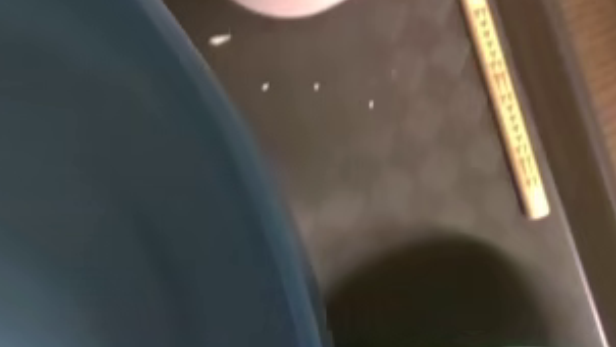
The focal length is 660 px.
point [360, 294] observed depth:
0.211 metres
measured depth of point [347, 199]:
0.212 metres
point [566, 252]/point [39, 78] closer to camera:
point [39, 78]
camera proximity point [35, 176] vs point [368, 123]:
point [35, 176]
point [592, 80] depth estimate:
0.234 metres
